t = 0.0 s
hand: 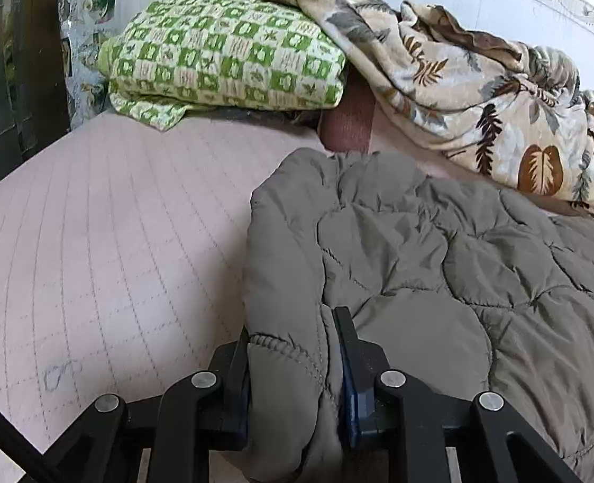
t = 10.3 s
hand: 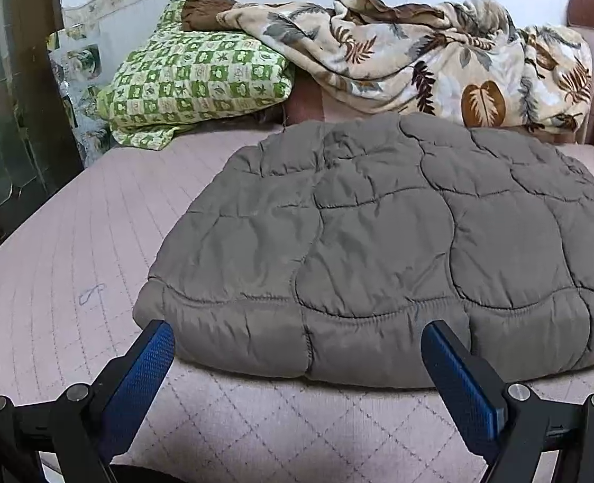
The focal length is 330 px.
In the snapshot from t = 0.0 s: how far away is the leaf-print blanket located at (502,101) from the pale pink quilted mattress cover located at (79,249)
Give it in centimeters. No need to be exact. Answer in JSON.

{"result_cm": 75}

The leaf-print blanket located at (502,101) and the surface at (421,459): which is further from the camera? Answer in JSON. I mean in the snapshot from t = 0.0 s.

{"result": "leaf-print blanket located at (502,101)"}

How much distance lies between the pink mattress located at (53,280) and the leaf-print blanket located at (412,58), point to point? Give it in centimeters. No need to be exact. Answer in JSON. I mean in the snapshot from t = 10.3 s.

{"result_cm": 80}

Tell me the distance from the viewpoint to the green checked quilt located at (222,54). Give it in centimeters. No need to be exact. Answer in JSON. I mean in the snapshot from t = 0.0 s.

{"result_cm": 49}

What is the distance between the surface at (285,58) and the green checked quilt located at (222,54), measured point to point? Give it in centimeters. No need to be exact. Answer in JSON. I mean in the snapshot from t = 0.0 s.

{"result_cm": 11}

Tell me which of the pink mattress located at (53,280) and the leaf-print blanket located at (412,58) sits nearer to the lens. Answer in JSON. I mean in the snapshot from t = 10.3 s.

{"result": "pink mattress"}

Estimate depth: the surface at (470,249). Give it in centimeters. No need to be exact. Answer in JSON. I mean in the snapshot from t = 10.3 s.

{"result_cm": 19}

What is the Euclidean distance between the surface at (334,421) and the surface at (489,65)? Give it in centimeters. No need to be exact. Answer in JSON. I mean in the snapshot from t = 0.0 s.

{"result_cm": 74}

